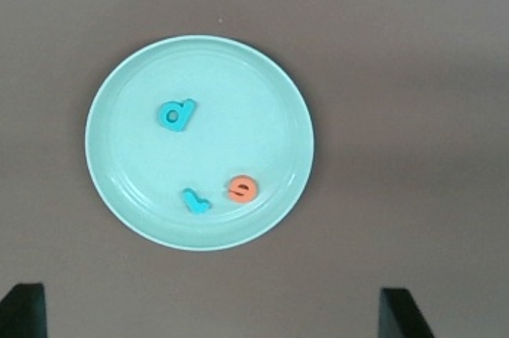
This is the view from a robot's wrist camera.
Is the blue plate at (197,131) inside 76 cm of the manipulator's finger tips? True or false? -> True
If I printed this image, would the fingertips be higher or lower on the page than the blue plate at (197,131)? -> Lower
